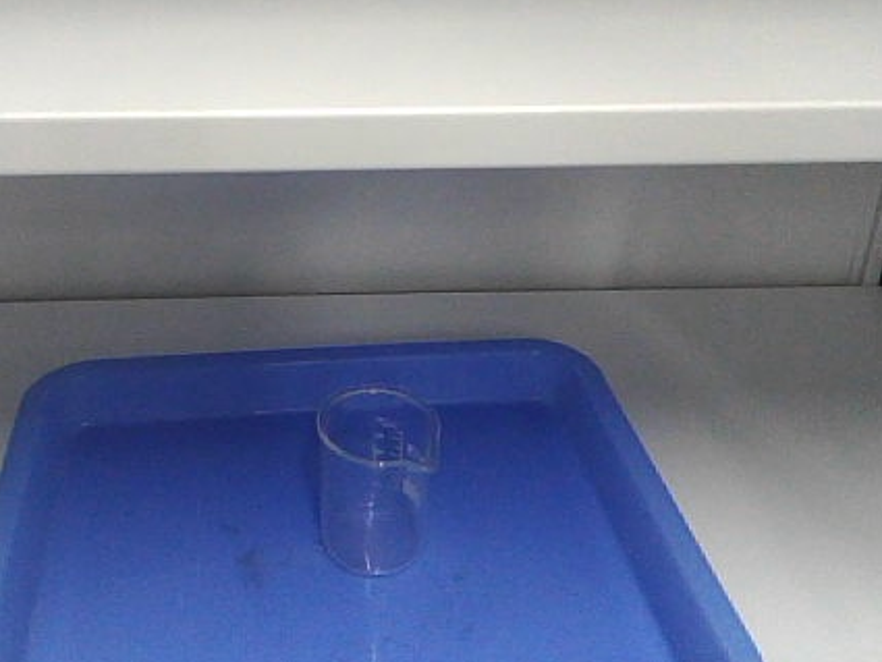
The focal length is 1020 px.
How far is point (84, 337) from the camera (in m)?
0.680
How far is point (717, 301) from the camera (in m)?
0.728
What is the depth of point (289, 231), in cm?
72.4
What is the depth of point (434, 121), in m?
0.296
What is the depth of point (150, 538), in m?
0.518
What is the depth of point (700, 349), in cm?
67.5
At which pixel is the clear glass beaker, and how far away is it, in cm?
(372, 497), 53.1 cm
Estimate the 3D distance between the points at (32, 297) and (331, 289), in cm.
21.3
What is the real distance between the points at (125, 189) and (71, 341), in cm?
10.9
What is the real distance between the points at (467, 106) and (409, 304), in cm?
43.6
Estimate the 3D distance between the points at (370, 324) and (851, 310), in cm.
33.9
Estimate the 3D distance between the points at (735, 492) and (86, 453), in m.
0.358
